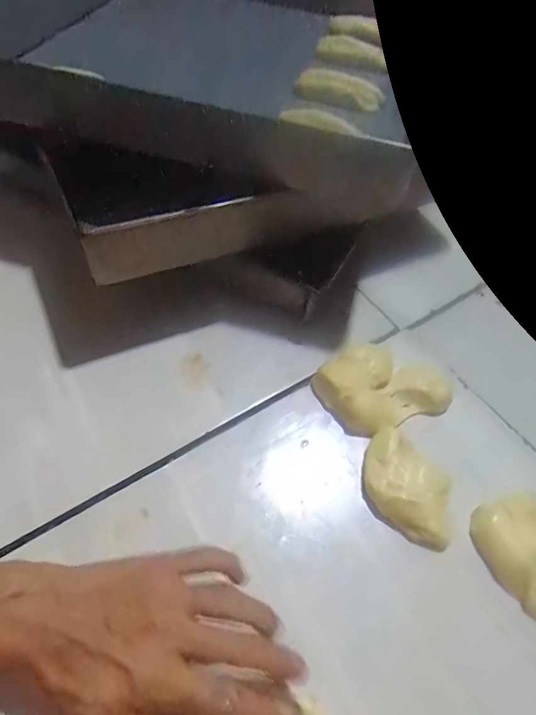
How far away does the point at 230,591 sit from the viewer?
0.28 m

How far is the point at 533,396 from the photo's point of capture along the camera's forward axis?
1.469 feet

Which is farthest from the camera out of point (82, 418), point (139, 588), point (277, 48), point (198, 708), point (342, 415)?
point (277, 48)

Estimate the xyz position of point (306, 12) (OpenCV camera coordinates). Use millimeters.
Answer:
(61, -550, 695)

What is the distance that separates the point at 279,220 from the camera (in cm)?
42.8

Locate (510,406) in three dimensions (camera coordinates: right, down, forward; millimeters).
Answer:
(246, 50, 441)

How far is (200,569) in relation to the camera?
279mm

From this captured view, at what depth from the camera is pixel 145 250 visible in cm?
36.6

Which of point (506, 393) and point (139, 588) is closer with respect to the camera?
point (139, 588)

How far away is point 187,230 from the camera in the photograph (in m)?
0.37

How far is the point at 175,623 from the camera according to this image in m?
0.25

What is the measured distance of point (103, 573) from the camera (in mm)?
264

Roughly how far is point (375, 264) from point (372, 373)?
19.3 centimetres

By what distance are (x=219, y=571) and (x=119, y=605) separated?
0.06 m

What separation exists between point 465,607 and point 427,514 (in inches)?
4.87

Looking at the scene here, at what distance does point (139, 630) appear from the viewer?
244 millimetres

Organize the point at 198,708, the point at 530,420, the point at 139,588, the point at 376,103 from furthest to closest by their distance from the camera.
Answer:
the point at 376,103 → the point at 530,420 → the point at 139,588 → the point at 198,708

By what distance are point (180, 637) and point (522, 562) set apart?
0.25m

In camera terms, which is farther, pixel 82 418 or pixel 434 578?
pixel 82 418

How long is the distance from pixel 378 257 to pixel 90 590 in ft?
1.50

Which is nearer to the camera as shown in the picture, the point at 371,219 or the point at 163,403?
the point at 371,219

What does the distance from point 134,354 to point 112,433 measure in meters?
0.12

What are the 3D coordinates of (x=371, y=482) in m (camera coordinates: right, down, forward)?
(0.084, 0.101, 0.353)
